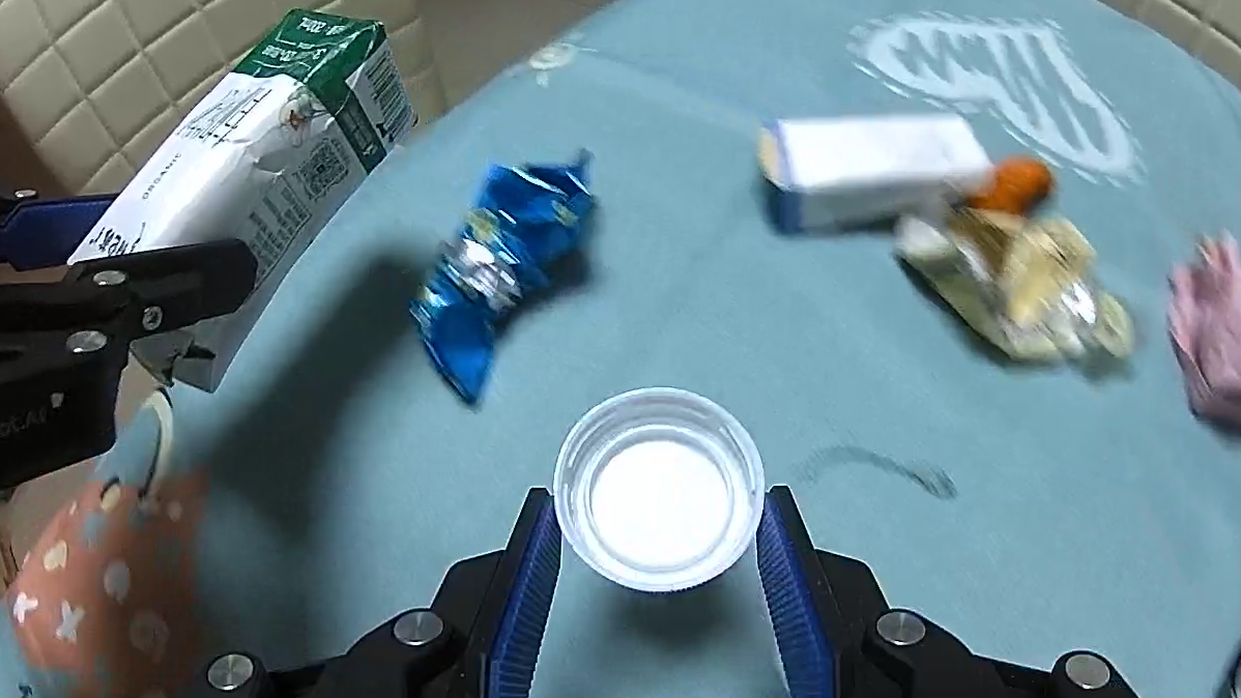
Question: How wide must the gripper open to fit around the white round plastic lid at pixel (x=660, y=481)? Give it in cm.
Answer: Looks like 4.1 centimeters.

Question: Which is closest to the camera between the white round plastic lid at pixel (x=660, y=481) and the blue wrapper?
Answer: Should be the white round plastic lid.

